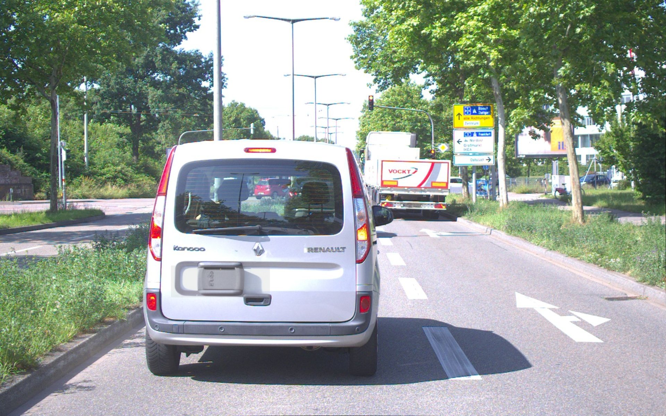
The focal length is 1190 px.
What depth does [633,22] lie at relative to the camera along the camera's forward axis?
27900 mm

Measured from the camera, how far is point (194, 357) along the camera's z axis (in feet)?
27.5

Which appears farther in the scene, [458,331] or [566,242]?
[566,242]

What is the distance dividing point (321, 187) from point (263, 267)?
1884mm

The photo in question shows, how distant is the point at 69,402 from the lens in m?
7.91

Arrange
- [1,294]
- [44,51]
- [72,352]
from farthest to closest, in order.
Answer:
1. [44,51]
2. [1,294]
3. [72,352]

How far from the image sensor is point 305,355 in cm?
801

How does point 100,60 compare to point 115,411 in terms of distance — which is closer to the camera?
point 115,411

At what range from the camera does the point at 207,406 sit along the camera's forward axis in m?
7.83

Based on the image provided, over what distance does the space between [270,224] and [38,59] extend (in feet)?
138

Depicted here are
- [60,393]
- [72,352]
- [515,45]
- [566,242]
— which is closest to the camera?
[60,393]

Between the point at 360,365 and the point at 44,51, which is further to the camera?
the point at 44,51

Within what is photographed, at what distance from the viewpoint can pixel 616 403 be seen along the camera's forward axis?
8.05m

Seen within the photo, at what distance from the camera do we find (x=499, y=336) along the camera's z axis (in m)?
11.5

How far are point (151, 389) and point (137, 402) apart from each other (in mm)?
445

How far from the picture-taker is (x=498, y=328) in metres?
12.2

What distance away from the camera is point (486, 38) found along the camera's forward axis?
42224 mm

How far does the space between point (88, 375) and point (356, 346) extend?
2299mm

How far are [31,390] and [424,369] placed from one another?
3.17 m

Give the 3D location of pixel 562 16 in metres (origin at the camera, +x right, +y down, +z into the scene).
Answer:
(5.42, -4.36, 27.83)

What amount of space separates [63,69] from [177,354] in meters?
45.8

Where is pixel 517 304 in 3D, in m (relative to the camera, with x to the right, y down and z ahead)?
(2.28, 1.22, 14.53)

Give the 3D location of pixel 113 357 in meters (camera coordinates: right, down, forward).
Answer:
(-1.81, 1.27, 9.90)
